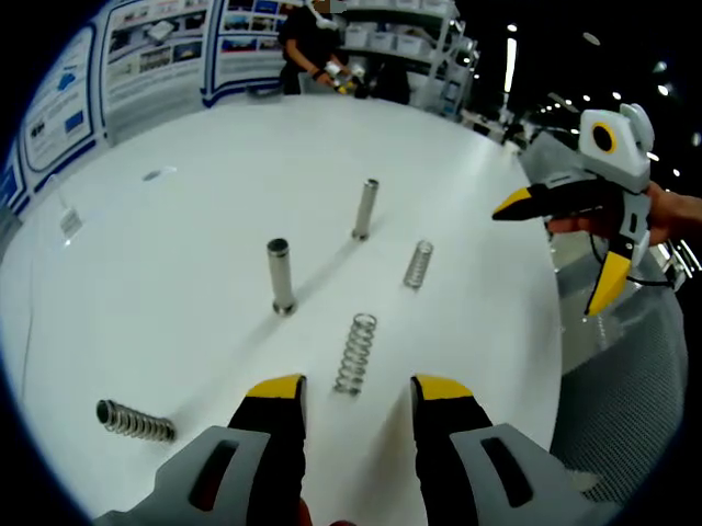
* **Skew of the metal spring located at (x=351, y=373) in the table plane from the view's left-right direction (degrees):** 75
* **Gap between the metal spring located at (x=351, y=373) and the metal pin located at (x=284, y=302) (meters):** 0.040
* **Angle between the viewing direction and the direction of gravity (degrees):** 44
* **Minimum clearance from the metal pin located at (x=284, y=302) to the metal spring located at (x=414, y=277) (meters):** 0.088
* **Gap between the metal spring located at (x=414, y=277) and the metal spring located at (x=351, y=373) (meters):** 0.044
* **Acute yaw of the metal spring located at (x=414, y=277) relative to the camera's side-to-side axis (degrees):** 65
